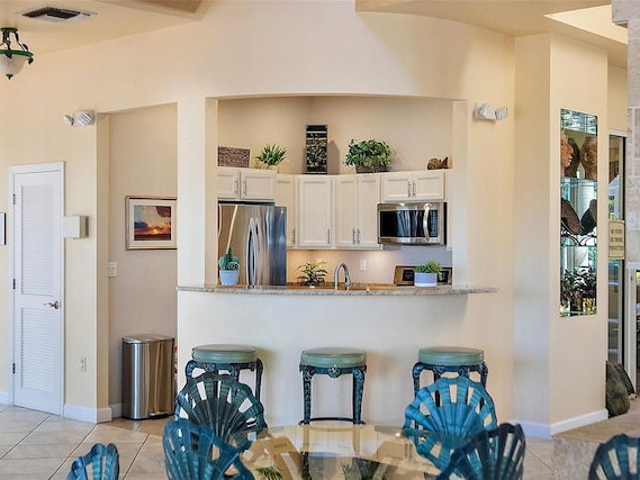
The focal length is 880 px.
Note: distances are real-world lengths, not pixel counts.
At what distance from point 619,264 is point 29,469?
5.22 meters

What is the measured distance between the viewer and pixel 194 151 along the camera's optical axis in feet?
20.1

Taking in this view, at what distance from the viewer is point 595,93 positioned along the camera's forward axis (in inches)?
265

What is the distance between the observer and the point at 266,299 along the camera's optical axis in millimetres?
5855

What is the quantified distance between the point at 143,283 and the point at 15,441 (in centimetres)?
162

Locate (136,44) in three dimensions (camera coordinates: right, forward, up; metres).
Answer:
(-1.36, 6.52, 1.45)

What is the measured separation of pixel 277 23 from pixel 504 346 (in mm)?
2814

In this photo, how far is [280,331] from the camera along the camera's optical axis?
5.84 metres

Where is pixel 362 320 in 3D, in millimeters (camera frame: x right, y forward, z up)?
(280, 5782, -531)

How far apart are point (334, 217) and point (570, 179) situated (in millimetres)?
2265

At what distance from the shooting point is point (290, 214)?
8015mm

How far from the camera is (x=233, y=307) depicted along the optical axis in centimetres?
594

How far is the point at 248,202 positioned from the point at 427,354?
2.61m

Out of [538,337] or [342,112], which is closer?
[538,337]

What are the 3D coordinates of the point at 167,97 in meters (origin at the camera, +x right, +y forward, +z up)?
(-1.10, 6.31, 1.02)

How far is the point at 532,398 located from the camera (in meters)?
6.41

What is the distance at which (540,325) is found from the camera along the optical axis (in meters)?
6.36

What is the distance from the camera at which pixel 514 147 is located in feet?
21.3

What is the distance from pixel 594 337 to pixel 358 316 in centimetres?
210

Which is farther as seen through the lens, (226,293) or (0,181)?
(0,181)

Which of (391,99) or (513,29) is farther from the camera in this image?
(391,99)
